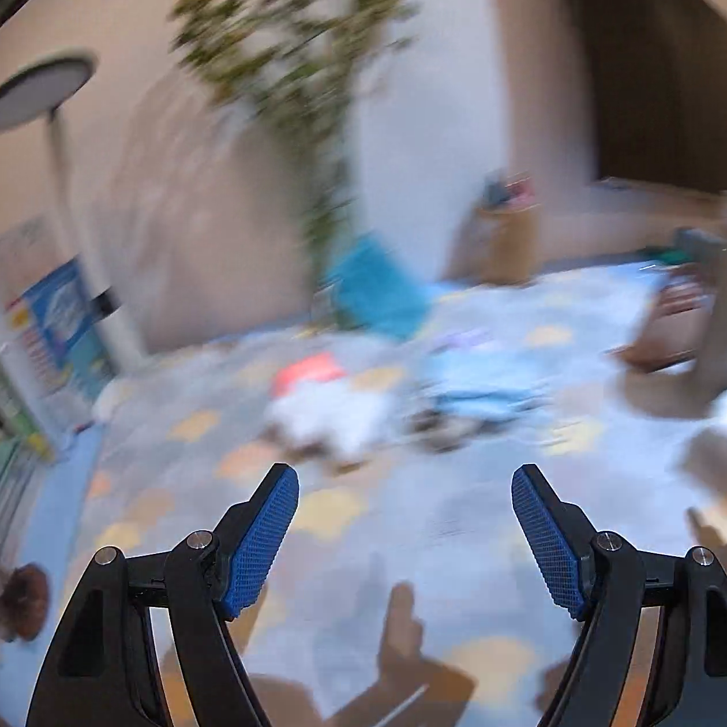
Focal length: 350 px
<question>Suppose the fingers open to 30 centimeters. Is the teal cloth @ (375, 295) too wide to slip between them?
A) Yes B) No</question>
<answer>B)</answer>
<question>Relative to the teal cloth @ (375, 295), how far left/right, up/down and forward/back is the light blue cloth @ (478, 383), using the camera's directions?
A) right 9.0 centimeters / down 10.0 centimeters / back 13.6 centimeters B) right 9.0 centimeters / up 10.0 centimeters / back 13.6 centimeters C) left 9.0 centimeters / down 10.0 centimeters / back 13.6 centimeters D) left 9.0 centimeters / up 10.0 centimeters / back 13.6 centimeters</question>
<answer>A)</answer>
